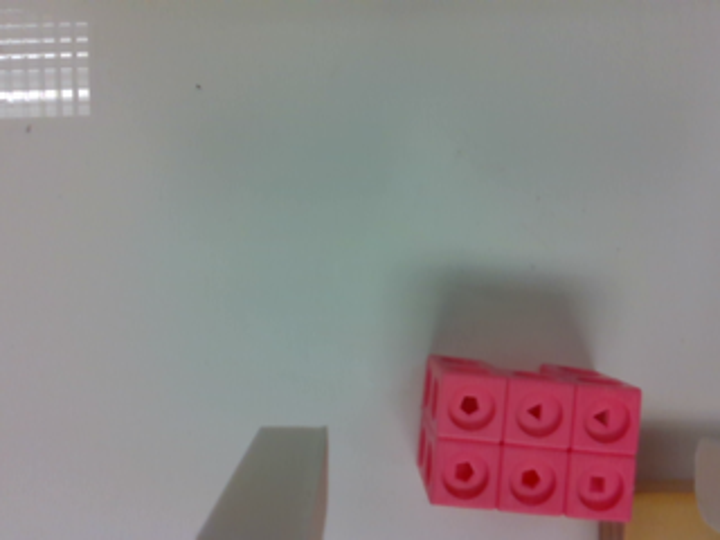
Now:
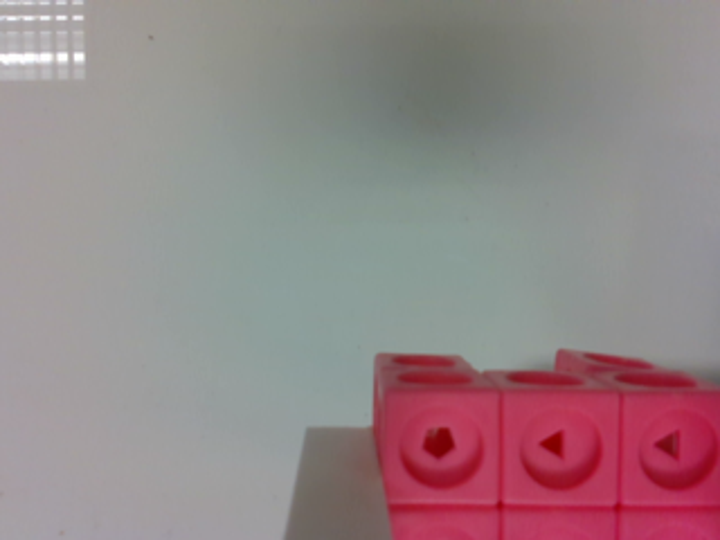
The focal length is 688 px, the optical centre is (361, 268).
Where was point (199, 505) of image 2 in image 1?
out of view
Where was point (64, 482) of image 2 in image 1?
out of view
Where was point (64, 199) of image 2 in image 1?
[70, 242]
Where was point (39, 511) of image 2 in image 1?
out of view
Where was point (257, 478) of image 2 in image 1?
out of view
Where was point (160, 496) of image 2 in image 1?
out of view
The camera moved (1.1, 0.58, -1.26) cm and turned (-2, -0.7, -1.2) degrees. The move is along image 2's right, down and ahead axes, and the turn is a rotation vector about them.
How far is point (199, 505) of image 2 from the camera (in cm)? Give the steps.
In image 1: out of view, so can't triangulate
Depth by eye: about 25.8 cm
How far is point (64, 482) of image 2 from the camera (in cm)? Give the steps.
In image 1: out of view, so can't triangulate
Depth by eye: about 25.6 cm
